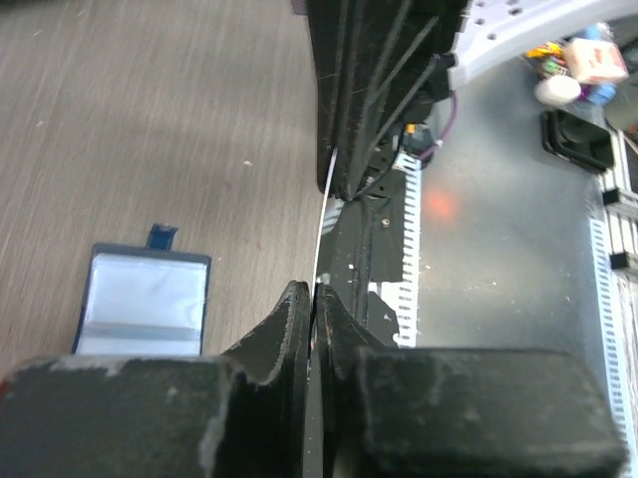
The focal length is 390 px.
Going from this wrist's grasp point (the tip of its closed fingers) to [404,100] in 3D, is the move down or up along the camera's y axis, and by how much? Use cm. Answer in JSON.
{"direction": "up", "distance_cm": 8.0}

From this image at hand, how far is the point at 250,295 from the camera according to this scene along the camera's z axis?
0.392 meters

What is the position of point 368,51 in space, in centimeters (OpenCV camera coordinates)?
(1.6, -6.3, 12.8)

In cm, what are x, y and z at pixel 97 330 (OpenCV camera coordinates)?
(-18.6, 7.4, 32.4)

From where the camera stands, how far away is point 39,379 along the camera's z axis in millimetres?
33

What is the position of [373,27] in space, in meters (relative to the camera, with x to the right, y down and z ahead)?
(0.017, -0.069, 0.125)

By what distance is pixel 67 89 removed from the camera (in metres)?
0.370

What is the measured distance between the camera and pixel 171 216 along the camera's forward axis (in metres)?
0.380

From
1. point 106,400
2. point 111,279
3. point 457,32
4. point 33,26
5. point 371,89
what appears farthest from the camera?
point 33,26

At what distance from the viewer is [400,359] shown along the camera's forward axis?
3.4 cm

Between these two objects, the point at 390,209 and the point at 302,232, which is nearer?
the point at 302,232

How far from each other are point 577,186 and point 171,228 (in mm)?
633

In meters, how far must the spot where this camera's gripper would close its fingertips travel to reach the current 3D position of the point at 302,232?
0.284

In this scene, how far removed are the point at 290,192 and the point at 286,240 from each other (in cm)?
5.6

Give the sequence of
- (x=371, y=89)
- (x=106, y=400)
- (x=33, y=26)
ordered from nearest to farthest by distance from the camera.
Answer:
(x=106, y=400)
(x=371, y=89)
(x=33, y=26)

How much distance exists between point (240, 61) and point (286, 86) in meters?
0.059

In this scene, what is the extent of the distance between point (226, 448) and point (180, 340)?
1.136 feet

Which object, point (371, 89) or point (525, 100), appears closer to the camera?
point (371, 89)

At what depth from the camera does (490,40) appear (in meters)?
0.350

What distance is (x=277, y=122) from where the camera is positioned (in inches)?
17.85

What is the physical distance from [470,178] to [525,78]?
260 mm

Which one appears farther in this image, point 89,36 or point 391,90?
point 89,36

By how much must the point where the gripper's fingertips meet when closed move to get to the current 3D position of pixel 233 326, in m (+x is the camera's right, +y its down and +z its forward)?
(-0.080, 0.064, 0.229)

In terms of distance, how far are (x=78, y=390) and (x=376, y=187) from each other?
1.516 ft

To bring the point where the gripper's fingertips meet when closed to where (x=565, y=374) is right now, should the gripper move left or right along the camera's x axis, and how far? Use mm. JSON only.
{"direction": "right", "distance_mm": 24}

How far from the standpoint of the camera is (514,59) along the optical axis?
2.178 ft

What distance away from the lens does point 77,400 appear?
0.031 metres
